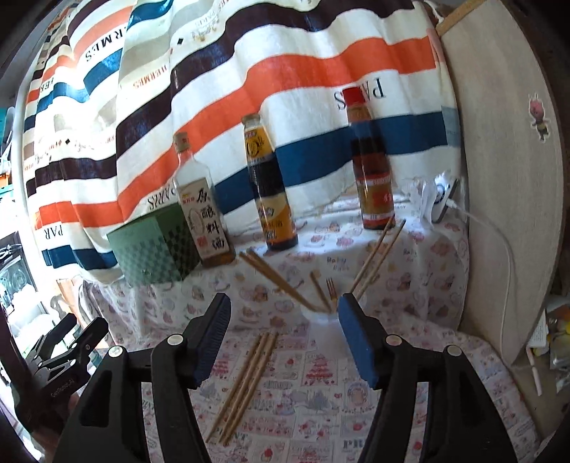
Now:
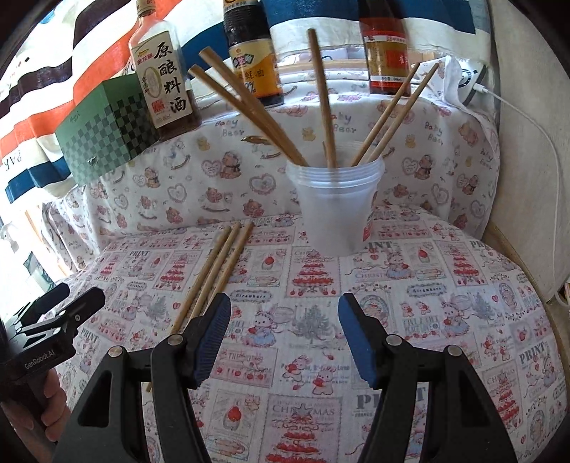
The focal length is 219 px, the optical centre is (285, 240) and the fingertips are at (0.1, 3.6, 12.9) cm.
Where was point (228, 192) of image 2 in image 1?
[259, 311]
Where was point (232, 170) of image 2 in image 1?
[261, 296]
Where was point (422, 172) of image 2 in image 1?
[403, 285]
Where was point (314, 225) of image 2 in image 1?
[320, 340]
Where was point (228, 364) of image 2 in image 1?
[264, 425]
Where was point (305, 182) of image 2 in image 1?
[312, 319]
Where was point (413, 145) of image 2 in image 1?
[394, 269]
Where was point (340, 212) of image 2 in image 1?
[335, 333]
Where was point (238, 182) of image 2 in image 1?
[266, 304]
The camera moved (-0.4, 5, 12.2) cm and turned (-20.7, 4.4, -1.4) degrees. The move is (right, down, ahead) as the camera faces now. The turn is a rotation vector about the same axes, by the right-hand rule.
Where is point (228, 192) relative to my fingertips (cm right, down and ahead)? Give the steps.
Match in image 1: (259, 311)
Lens distortion: too large to triangulate
Depth: about 28.9 cm
Right of the camera: about -7.7 cm
Down from the camera: about -6.5 cm
From the fingertips = (right, down, depth) - fingertips = (-7.7, -6.5, 28.9) - (0.1, 3.6, 12.9) = (-7.8, -10.1, 16.0) cm
Between the fingers? no
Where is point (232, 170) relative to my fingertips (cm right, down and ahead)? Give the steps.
Match in image 1: (261, 296)
Lens distortion: too large to triangulate
Depth: about 26.9 cm
Right of the camera: about -6.9 cm
Down from the camera: about -9.1 cm
From the fingertips = (right, down, depth) - fingertips = (-6.9, -9.1, 26.9) - (0.1, 3.6, 12.9) = (-7.0, -12.7, 14.0) cm
Between the fingers? no
